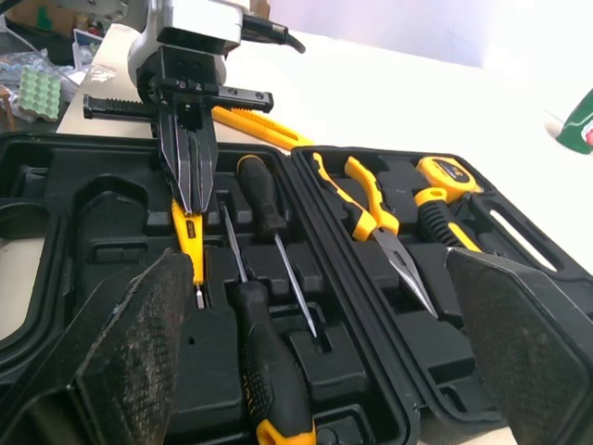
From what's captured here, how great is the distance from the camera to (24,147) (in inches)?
9.02

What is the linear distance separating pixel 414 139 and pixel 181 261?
0.411 m

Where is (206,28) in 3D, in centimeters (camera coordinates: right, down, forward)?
(-4.8, -10.4, 19.1)

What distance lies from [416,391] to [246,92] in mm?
203

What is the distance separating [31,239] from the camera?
0.199 meters

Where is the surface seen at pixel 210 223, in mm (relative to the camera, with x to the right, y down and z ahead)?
(-54, -1, 228)

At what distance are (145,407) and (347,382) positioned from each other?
0.388 feet

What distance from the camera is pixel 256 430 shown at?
0.142 metres

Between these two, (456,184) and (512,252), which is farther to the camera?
(456,184)

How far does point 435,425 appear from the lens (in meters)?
0.155

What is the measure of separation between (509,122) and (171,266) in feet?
2.150

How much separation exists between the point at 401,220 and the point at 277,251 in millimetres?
104

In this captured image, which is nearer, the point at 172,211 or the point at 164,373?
the point at 164,373

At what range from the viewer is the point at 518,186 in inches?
16.35

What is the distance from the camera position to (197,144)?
0.226 metres

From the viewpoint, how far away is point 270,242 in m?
0.227

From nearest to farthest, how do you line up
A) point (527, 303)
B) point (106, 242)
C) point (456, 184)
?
point (527, 303), point (106, 242), point (456, 184)

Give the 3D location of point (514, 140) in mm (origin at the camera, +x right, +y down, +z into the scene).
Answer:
(324, -126, 535)

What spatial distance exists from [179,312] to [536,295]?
0.076 metres

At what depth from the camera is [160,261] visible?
0.084 m

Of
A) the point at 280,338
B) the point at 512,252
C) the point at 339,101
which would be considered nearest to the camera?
the point at 280,338

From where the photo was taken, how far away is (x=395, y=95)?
556 millimetres

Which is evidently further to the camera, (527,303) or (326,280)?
(326,280)
